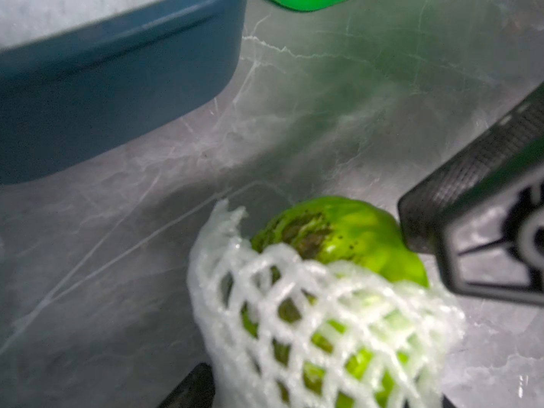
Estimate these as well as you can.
Looking at the image, how far left or right of the fingertips is the dark blue-grey plastic tub at [56, 99]? Use m. -> Left: 0.072 metres.
Distance the end effector must still advance to draw even with the dark blue-grey plastic tub at [56, 99]? Use m. -> Roughly 0.019 metres.
From the wrist camera's point of view, how high or low is the dark blue-grey plastic tub at [56, 99] relative to the gripper's aim? Use m. -> Up: 0.087 metres.
